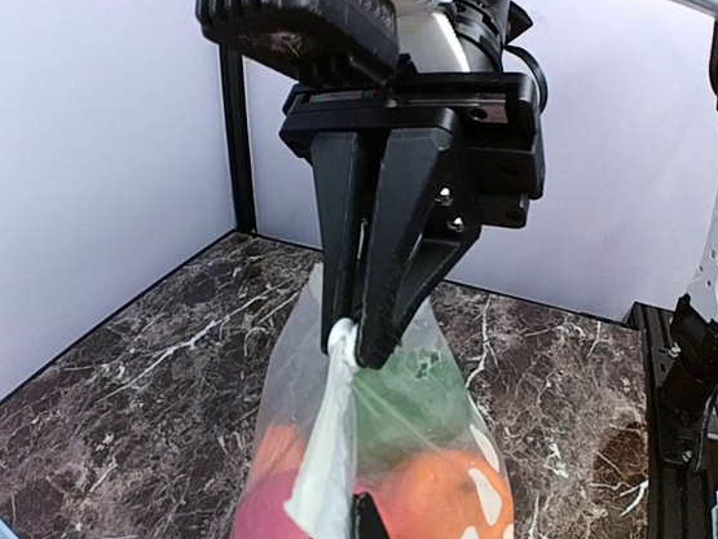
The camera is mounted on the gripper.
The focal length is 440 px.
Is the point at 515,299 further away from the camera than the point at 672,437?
Yes.
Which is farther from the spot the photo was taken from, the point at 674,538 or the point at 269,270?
The farther one is the point at 269,270.
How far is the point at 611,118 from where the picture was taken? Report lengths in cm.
About 52 cm from the camera.
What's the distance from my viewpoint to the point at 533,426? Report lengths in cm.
About 42 cm.
